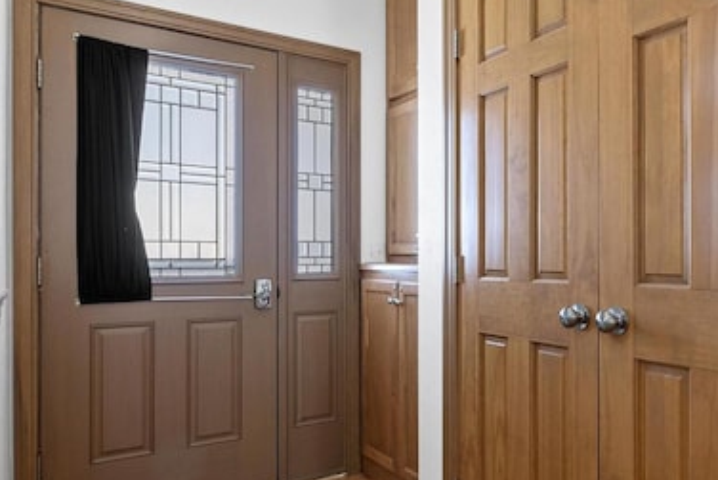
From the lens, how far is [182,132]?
9.49 feet

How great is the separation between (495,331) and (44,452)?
1.85 metres

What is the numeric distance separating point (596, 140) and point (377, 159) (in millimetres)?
1822

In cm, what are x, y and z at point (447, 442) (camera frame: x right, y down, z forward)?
(31, 71, 210)

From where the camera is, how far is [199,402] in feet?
9.36

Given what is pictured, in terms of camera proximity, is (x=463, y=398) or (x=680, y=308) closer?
(x=680, y=308)

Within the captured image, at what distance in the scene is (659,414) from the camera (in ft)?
4.42

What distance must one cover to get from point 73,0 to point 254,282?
4.43ft

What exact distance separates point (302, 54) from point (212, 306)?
4.23ft

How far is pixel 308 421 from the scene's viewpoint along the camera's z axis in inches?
121

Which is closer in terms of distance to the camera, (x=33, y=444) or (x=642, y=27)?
(x=642, y=27)

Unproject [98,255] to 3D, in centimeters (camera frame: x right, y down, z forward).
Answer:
(-104, 7, 269)

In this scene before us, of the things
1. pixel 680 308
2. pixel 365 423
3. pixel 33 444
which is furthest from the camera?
pixel 365 423

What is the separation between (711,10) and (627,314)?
0.71m

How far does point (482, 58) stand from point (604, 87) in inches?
22.5

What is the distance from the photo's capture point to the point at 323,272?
3158 millimetres

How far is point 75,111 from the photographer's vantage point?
2.67 meters

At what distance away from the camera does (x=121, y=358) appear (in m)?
2.72

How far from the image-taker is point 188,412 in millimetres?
2831

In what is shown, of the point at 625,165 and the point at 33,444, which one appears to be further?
the point at 33,444

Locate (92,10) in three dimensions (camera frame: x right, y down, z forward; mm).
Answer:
(-1057, -926, 2704)

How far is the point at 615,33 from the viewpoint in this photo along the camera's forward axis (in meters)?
1.48

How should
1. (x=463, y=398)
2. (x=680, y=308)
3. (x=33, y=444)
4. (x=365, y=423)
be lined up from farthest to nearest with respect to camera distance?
(x=365, y=423)
(x=33, y=444)
(x=463, y=398)
(x=680, y=308)
